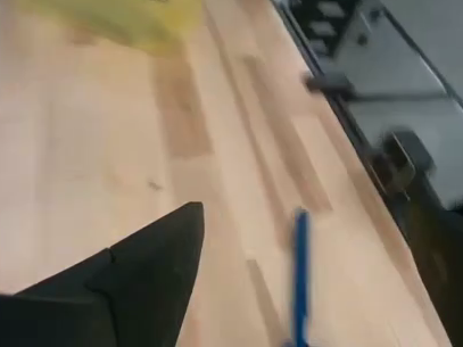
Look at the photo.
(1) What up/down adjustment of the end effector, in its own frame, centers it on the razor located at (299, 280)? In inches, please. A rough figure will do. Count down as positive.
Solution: 5
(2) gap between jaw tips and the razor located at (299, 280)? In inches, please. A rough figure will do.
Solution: 7
